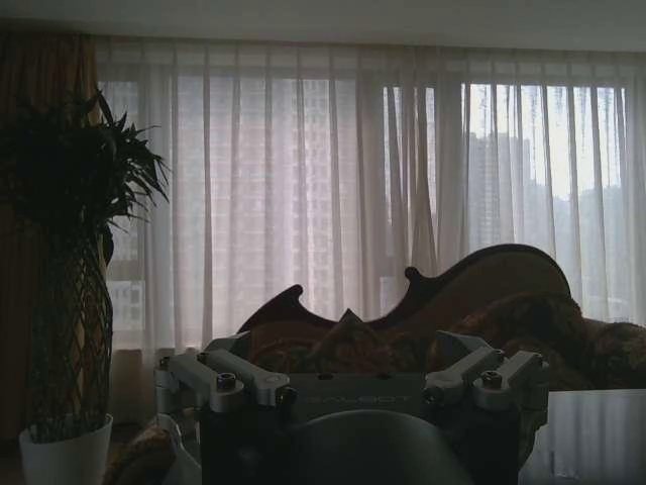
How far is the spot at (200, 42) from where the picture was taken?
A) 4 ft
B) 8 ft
B
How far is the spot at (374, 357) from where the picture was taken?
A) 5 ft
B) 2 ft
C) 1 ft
A
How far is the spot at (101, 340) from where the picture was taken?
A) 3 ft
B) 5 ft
B
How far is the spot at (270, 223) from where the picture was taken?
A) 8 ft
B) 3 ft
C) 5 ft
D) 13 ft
A
